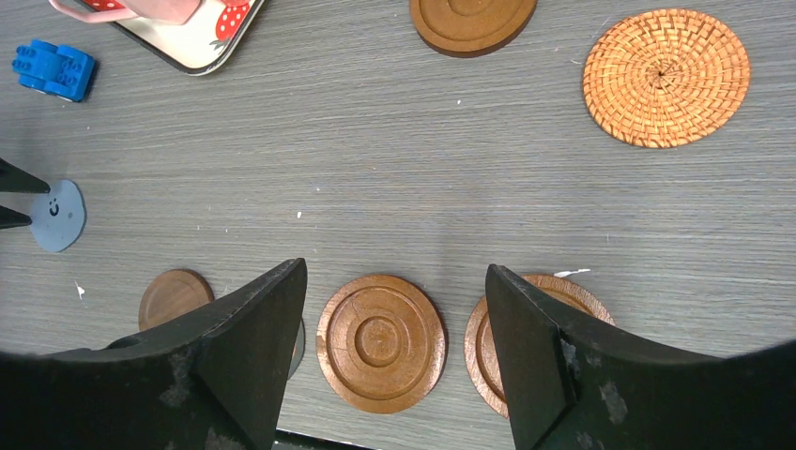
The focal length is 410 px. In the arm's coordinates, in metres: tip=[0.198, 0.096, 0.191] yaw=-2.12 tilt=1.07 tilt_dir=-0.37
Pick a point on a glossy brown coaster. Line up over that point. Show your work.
Glossy brown coaster: pixel (379, 341)
Where the gripper would land: (466, 282)
Error right in the image: about -0.071 m
Error up in the image: about -0.048 m
Image right, in the arm's axes = (cos(yaw), sin(yaw)) = (cos(-2.12), sin(-2.12)) = (-0.522, -0.853)
Image up, in the arm's axes = (-sin(yaw), cos(yaw)) = (0.853, -0.522)
Move = error right * image right + error up * image up = -0.071 * (-0.522, -0.853) + (-0.048) * (0.853, -0.522) = (-0.004, 0.086) m
New position = tip + move = (0.198, 0.096) + (-0.004, 0.086) = (0.194, 0.182) m
Distance to move = sqrt((-0.004)^2 + 0.086^2) = 0.086 m
Lined up already (within 0.02 m)? 0.086 >= 0.02, so no
